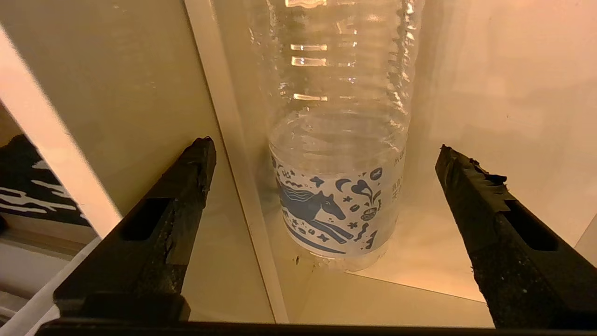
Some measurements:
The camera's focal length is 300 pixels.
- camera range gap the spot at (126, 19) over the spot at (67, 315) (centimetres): 3.5
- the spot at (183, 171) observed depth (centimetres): 10.2
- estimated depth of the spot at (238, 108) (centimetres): 13.8
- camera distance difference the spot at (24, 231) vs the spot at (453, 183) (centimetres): 108.7
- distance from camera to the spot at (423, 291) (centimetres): 25.8
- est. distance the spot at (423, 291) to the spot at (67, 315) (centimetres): 26.3
